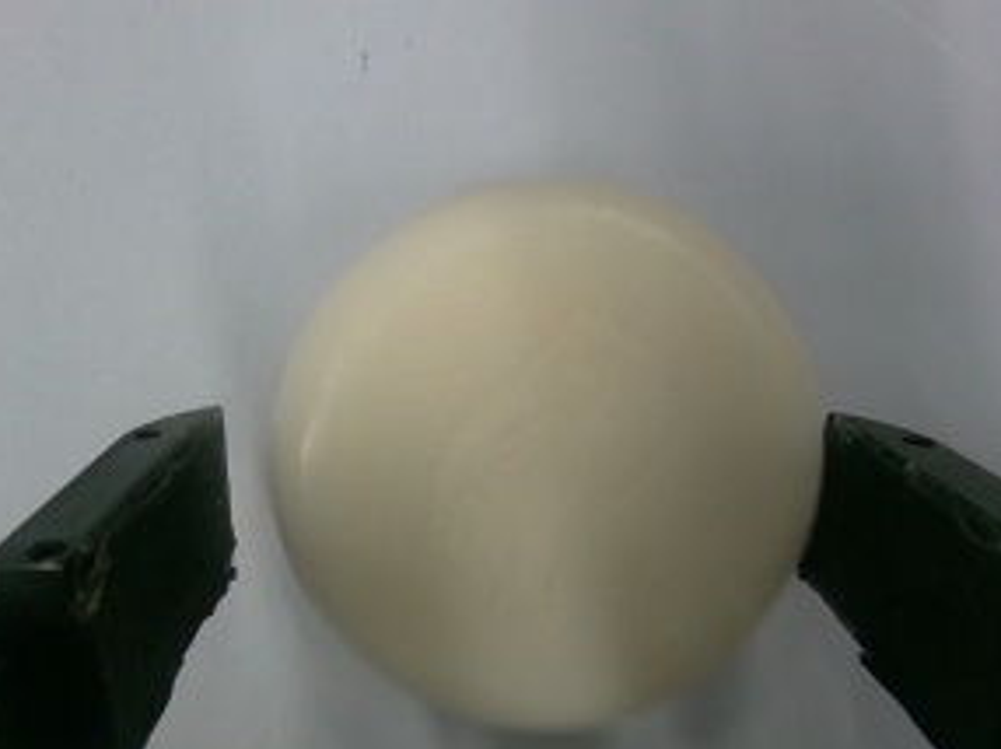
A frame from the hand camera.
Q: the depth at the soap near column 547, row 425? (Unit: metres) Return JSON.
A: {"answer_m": 0.082}
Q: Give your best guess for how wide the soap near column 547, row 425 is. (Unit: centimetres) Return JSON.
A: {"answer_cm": 6.1}
